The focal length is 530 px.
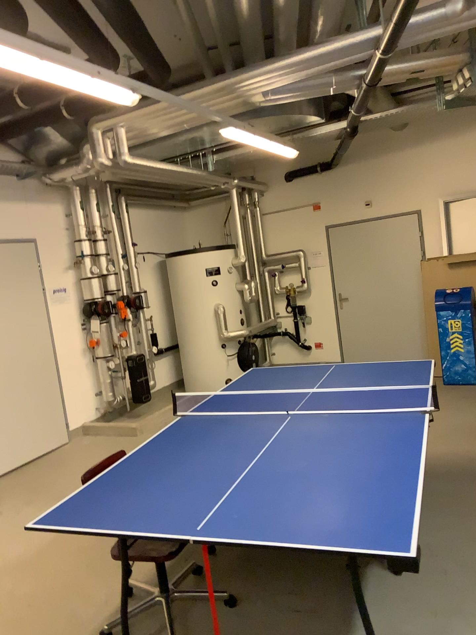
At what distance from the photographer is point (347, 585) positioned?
264cm

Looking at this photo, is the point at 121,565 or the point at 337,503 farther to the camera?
the point at 121,565

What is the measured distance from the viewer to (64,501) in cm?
232

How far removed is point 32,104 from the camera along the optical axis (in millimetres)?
3857

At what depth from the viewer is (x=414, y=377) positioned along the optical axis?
11.8 feet

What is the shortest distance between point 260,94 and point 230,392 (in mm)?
2301

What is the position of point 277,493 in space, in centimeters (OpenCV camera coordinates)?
(16, 72, 208)

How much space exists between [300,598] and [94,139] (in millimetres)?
3867

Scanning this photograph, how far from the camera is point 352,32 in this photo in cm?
379

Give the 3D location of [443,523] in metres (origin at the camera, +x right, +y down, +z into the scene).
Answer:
(1.20, 1.24, 3.06)

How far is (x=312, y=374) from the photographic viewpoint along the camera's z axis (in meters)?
3.90

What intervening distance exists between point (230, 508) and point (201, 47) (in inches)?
157

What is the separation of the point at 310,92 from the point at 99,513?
3600 mm

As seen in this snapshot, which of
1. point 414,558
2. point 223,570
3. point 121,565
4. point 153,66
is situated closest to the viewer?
point 414,558

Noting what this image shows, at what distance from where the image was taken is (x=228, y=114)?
443cm

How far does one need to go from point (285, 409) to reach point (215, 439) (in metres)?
0.49

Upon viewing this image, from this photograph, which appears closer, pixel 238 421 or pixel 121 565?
pixel 121 565

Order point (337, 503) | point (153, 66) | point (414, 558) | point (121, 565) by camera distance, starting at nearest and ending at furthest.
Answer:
point (414, 558) → point (337, 503) → point (121, 565) → point (153, 66)

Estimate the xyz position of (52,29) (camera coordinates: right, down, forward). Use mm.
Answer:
(-1308, -1986, 3729)

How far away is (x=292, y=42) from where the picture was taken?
406 centimetres

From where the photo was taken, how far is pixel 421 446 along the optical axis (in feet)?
7.82

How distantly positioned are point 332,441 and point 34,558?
2117 millimetres

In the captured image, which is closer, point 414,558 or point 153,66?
point 414,558
